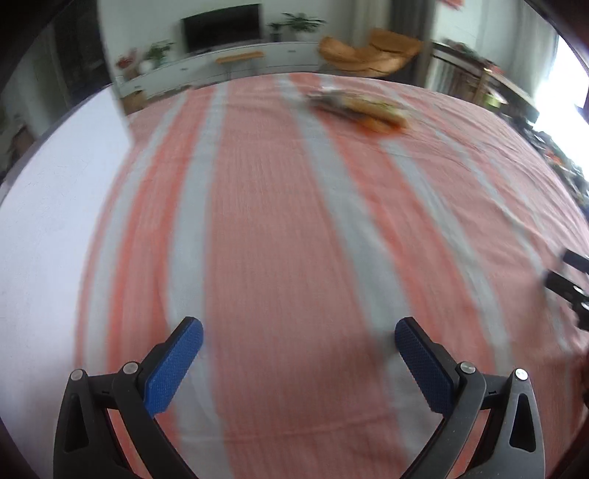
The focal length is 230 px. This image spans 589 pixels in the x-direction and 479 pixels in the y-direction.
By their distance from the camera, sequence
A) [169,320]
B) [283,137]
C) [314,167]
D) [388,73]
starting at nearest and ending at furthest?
[169,320]
[314,167]
[283,137]
[388,73]

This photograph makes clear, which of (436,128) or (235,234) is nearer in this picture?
(235,234)

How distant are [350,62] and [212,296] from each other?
181.8 cm

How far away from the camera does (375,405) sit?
9.1cm

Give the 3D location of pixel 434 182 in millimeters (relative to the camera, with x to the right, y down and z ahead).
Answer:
(130, -68, 180)

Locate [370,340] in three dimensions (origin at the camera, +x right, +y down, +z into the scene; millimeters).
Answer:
(38, 45, 109)

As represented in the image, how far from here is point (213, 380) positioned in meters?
0.097

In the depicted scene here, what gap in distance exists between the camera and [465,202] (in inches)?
6.62

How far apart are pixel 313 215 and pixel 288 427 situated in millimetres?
129

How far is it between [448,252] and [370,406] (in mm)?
117

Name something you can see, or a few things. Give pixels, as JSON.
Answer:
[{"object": "white board", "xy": [48, 240]}]

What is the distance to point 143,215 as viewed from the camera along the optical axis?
15.5 centimetres

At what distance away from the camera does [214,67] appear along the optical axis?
164.1 cm

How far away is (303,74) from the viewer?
0.341m

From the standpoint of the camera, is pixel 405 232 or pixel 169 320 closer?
pixel 169 320

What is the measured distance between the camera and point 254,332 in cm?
11.2

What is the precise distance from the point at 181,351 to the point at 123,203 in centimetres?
16.4

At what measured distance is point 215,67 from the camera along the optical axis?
64.78 inches
